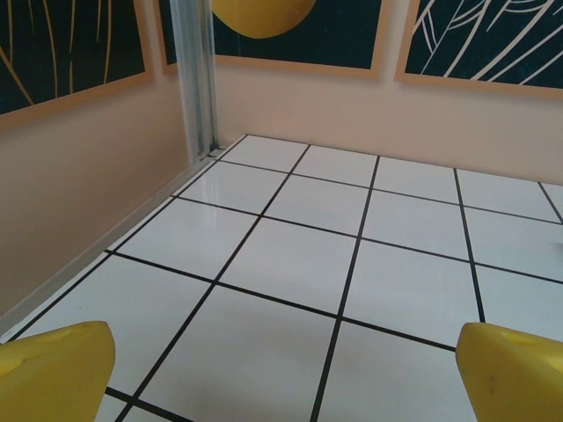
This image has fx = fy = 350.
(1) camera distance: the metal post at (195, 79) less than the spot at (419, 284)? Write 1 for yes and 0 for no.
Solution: 0
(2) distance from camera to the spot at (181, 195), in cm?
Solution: around 38 centimeters
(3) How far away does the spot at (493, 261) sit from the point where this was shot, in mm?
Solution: around 307 millimeters
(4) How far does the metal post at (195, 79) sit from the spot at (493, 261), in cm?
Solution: around 42 centimeters
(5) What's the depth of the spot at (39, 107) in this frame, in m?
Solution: around 0.30 meters
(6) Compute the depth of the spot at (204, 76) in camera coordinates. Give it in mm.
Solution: around 487 millimeters
